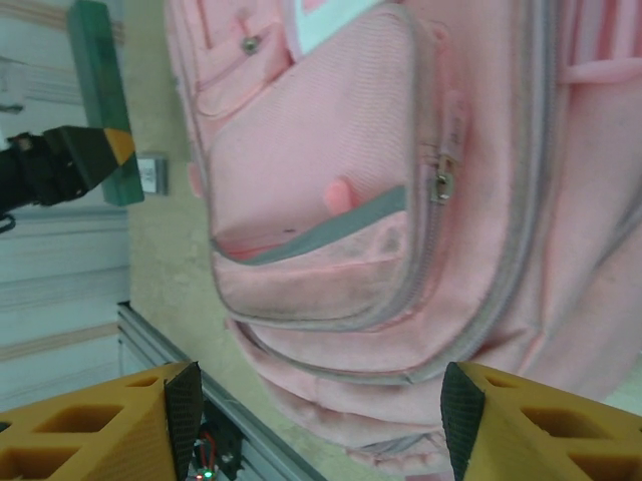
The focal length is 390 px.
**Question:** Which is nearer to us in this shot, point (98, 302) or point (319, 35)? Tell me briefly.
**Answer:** That's point (319, 35).

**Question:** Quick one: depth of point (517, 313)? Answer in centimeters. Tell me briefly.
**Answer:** The camera is 15.2 cm from point (517, 313).

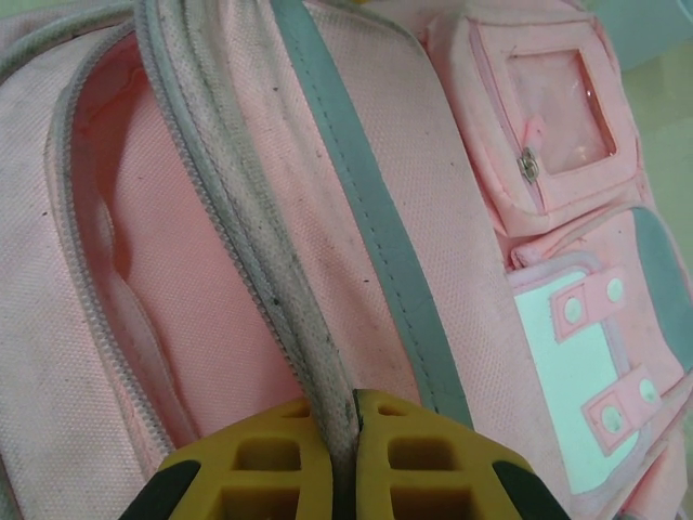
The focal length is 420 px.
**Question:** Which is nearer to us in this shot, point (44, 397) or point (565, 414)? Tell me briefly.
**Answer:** That's point (44, 397).

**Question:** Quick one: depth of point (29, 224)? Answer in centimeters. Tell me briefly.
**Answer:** The camera is 9.5 cm from point (29, 224).

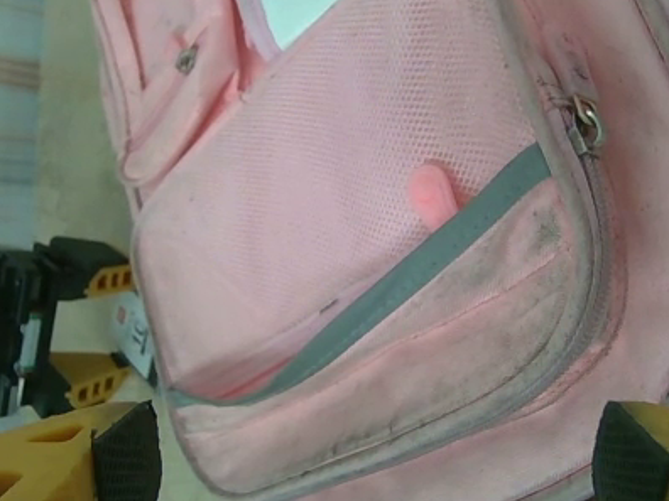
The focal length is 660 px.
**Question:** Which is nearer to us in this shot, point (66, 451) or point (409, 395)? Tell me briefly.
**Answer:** That's point (66, 451).

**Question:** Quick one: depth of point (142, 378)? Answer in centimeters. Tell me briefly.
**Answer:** The camera is 47.8 cm from point (142, 378).

